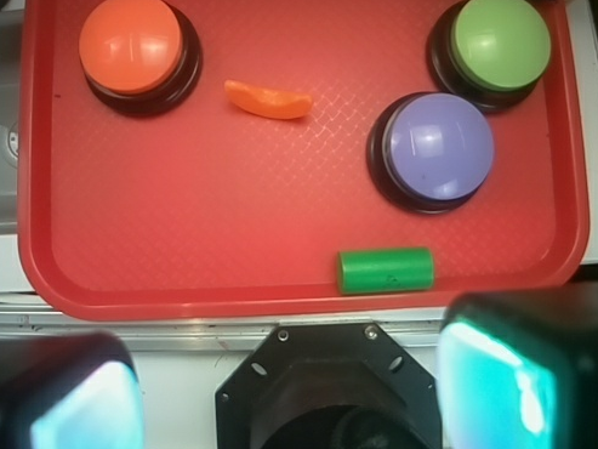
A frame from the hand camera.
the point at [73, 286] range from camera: 281 mm
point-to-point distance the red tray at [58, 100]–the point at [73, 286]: 140 mm
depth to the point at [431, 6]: 296 mm
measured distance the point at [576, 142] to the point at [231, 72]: 257 mm
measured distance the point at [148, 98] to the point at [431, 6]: 222 mm
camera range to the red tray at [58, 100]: 288 mm
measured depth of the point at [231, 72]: 292 mm
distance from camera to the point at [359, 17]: 295 mm
